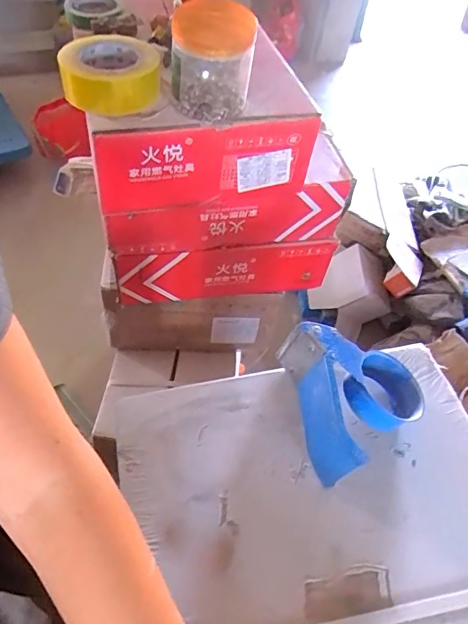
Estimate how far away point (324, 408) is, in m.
0.448
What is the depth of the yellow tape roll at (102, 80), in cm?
62.7
